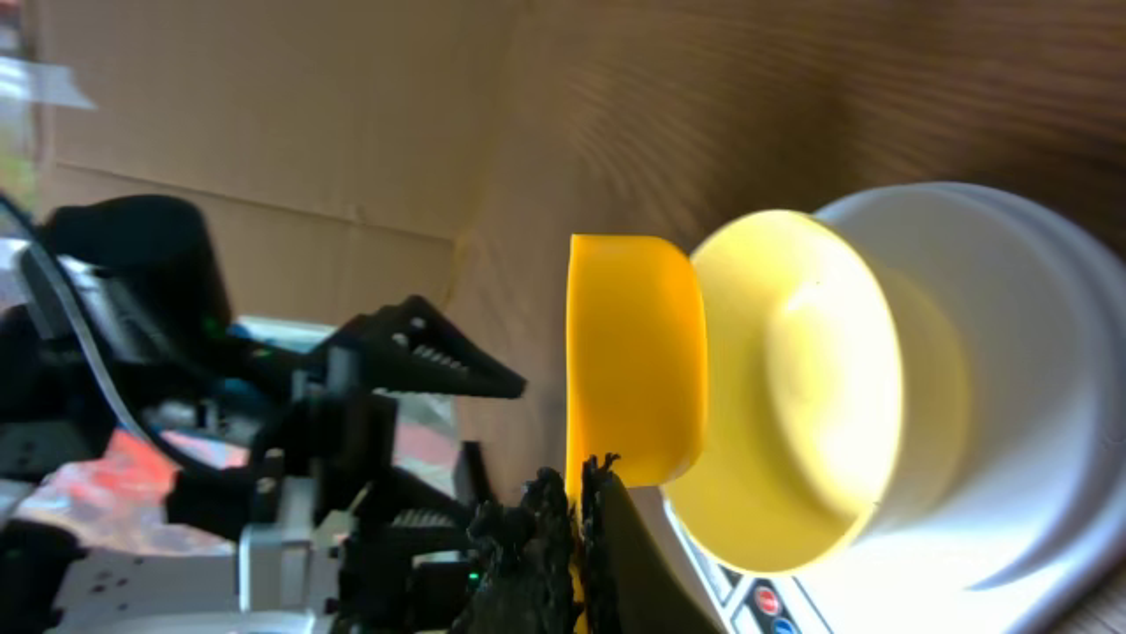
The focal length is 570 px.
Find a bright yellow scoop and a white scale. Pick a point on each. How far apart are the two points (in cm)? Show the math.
Bright yellow scoop: at (636, 310), depth ≈ 12.1 cm
White scale: at (991, 564), depth ≈ 16.2 cm
Gap across the image ≈ 13.0 cm
Depth gap = 16.2 − 12.1 = 4.1 cm
Straight-line distance = √(gap across the image² + depth gap²) = √(13.0² + 4.1²) = 13.6 cm
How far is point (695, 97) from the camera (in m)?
0.40
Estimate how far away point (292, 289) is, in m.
0.98
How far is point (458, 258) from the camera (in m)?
1.00
